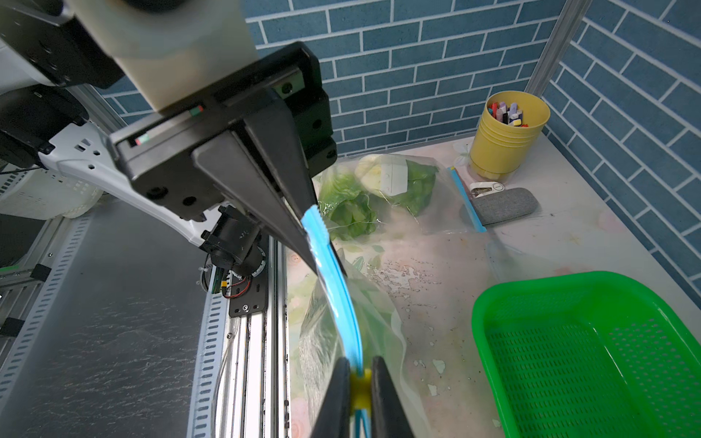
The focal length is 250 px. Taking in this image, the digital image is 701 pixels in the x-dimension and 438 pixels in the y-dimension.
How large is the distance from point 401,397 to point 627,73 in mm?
678

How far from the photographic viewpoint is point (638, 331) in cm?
35.3

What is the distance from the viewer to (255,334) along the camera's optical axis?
0.450m

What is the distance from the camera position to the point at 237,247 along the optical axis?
39.9 cm

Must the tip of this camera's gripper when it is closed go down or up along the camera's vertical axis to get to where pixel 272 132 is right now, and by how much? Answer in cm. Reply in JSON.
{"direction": "up", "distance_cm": 8.8}

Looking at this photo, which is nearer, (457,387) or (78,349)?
(457,387)

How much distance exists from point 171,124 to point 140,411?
1.710 ft

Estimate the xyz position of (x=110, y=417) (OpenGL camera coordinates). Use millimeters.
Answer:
(-402, -292, -404)

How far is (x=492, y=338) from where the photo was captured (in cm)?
41.8

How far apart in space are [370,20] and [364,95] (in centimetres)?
13.9

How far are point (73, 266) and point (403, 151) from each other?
0.822 meters

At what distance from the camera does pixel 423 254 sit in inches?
19.99

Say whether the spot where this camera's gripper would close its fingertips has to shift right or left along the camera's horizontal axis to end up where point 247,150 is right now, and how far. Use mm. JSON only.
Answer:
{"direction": "left", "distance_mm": 45}

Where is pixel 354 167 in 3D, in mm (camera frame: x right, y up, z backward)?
(2, 121, -541)

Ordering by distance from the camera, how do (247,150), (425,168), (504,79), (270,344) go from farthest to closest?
(504,79), (425,168), (270,344), (247,150)

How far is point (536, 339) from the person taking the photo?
41.1 centimetres

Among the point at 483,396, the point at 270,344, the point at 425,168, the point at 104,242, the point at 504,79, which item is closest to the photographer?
the point at 483,396

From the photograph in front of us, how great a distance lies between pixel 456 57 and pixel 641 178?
434 millimetres

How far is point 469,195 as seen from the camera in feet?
1.879

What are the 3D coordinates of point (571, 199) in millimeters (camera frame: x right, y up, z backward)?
(489, 58, -552)

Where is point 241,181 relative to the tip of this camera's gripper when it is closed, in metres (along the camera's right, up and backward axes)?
(-0.048, 0.068, -0.007)

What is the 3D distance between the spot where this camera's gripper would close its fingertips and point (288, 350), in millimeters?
390

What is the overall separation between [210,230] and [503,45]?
72.1 centimetres

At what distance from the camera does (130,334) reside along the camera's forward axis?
468 millimetres

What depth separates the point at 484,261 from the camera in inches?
19.36

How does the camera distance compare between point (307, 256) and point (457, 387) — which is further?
point (457, 387)
